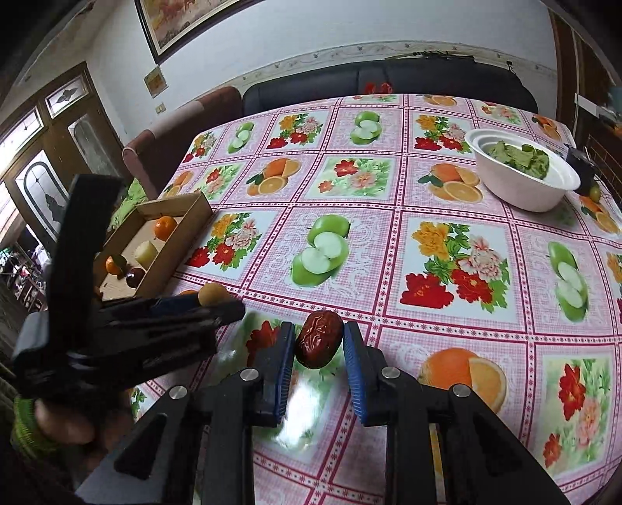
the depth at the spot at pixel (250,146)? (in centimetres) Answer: 39.5 cm.
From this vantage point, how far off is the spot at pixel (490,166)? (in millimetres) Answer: 174 mm.
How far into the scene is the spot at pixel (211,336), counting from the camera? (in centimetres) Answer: 12.0 cm.
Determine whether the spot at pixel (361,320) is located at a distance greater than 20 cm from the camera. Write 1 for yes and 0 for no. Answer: 0
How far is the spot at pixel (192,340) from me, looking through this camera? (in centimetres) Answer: 11.0 cm.
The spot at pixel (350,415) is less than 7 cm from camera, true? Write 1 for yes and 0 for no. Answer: 0
